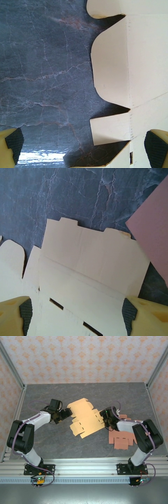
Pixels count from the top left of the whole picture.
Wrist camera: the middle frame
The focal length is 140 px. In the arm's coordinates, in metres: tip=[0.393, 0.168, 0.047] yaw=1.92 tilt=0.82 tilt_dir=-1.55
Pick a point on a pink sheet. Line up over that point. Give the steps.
Pink sheet: pixel (163, 238)
Where the gripper would land: (97, 290)
Offset right in the picture: about 0.039 m
Offset up in the picture: about 0.045 m
Picture right, in the arm's axes = (cos(yaw), sin(yaw)) = (cos(1.92), sin(1.92)) = (-0.342, 0.940)
Picture up, in the arm's axes = (-sin(yaw), cos(yaw)) = (-0.940, -0.342)
Move = offset right * picture right + offset up * picture up = 0.039 * (-0.342, 0.940) + 0.045 * (-0.940, -0.342) = (-0.056, 0.021) m
New position = tip + move = (0.393, 0.168) + (-0.056, 0.021) = (0.337, 0.189) m
Distance to move = sqrt((-0.056)^2 + 0.021^2) = 0.060 m
Lined up already (within 0.02 m)? 0.060 >= 0.02, so no
